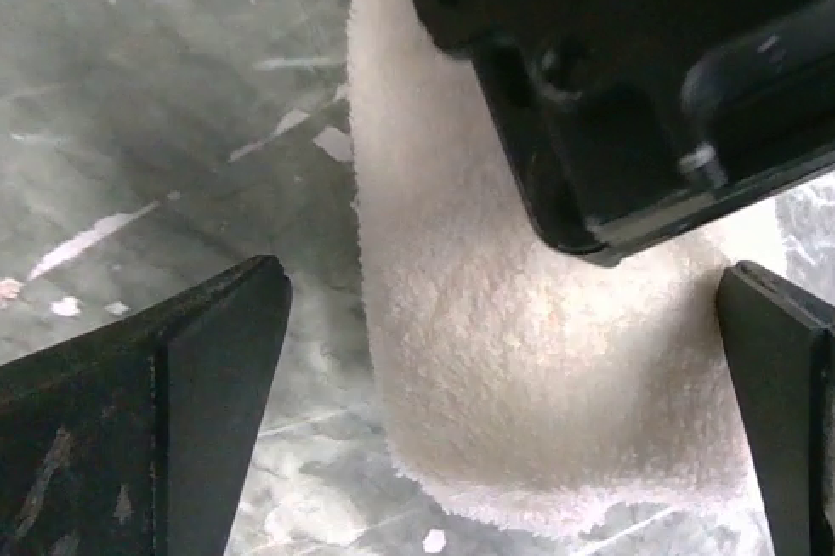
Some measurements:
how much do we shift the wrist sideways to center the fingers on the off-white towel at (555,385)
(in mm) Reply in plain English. The side offset from the fingertips to the off-white towel at (555,385) works out to 10 mm right.
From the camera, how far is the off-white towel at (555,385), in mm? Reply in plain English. From the look of it, the off-white towel at (555,385) is 132 mm from the camera.
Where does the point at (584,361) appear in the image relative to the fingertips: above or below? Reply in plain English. In the image, the point at (584,361) is below the fingertips.
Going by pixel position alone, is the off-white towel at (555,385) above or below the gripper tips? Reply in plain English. The off-white towel at (555,385) appears below the gripper tips in the picture.
